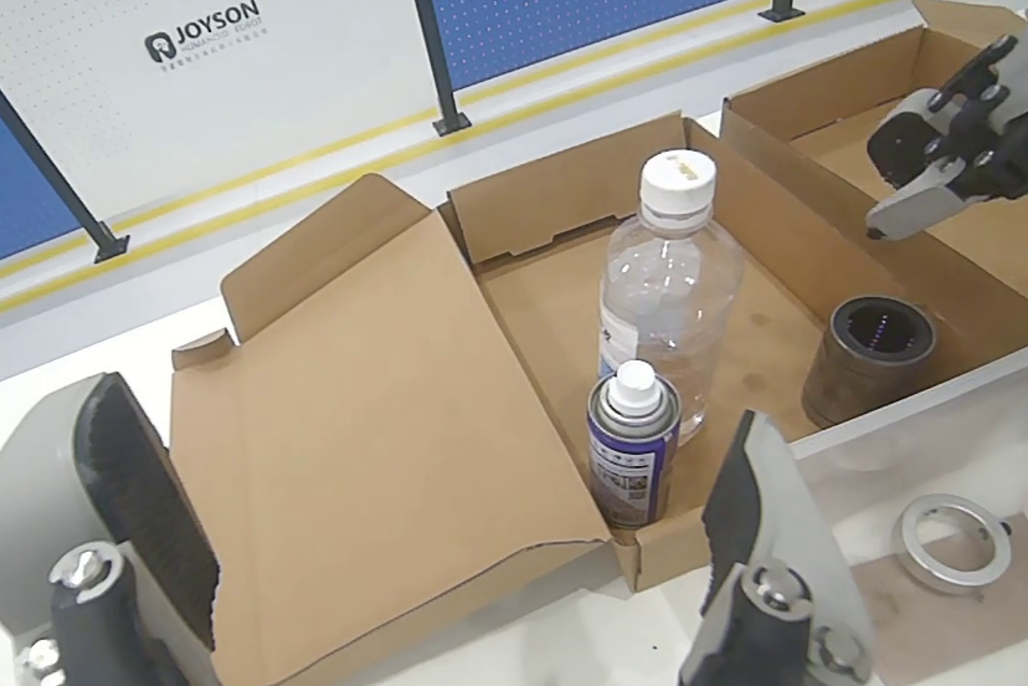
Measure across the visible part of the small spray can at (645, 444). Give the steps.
Real span ≈ 4.2 cm
Endpoints: (589, 444), (678, 444)
Span in the image = 678 − 589 = 89 px
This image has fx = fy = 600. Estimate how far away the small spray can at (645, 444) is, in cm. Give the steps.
Distance = focal length × real span / span in the image = 600 × 4.2 / 89 = 28.3 cm
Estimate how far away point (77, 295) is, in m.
2.276
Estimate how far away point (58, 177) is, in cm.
218.6
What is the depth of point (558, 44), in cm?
232.5
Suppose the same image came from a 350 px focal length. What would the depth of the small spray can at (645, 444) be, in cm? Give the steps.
Distance = focal length × real span / span in the image = 350 × 4.2 / 89 = 16.5 cm
